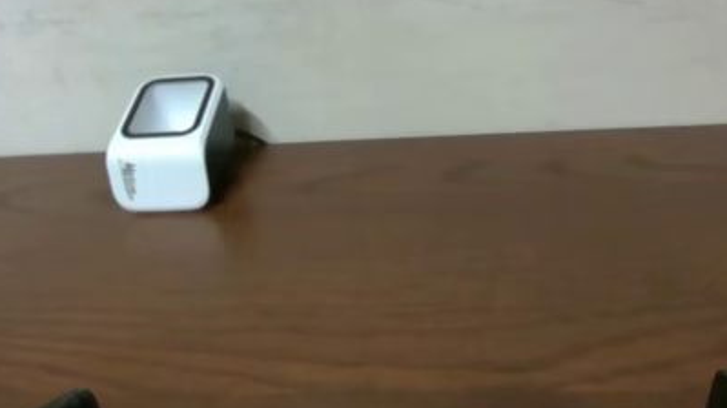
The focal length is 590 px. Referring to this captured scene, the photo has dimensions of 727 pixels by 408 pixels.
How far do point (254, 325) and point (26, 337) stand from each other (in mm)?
153

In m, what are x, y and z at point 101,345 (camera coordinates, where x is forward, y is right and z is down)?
(0.384, -0.168, 0.091)

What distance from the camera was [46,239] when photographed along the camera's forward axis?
20.27 inches

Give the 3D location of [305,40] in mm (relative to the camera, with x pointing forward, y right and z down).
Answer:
(595, -57, -162)

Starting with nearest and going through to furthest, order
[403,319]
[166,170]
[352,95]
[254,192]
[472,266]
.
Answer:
[403,319] < [472,266] < [166,170] < [254,192] < [352,95]

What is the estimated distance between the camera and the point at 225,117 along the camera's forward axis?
0.581 meters

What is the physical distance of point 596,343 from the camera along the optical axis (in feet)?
1.110

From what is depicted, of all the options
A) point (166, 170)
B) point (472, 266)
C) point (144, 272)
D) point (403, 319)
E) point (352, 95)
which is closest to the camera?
point (403, 319)

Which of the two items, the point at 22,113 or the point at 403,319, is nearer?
the point at 403,319

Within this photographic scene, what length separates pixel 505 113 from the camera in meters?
0.608

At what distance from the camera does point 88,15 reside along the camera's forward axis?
0.604 metres

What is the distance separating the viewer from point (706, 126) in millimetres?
585

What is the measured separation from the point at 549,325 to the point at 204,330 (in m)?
0.219

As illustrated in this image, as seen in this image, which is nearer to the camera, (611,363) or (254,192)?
(611,363)

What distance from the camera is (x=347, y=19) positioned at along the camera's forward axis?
1.901 feet

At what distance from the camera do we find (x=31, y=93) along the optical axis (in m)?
0.652

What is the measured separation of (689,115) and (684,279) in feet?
0.912

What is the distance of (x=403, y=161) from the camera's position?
22.86 inches

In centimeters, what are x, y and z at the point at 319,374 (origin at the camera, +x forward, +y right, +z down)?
(34.2, -2.5, 9.9)

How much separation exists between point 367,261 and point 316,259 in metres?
0.039

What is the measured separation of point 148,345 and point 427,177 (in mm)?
282

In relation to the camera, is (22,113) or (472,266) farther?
(22,113)

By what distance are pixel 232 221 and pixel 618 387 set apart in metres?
0.330
